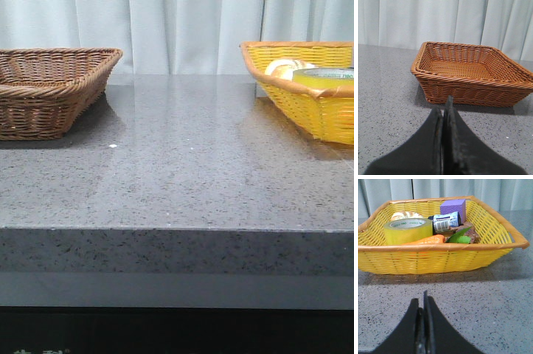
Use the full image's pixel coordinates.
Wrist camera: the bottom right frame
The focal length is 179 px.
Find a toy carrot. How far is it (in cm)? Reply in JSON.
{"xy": [425, 239], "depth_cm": 33.0}
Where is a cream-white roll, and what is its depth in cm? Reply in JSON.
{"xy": [405, 215], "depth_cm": 50.4}
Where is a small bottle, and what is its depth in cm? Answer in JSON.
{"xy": [444, 221], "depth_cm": 43.7}
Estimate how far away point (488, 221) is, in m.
0.381
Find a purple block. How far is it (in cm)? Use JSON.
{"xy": [453, 207], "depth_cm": 48.0}
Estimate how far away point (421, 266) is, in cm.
28.2
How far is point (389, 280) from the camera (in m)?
0.302
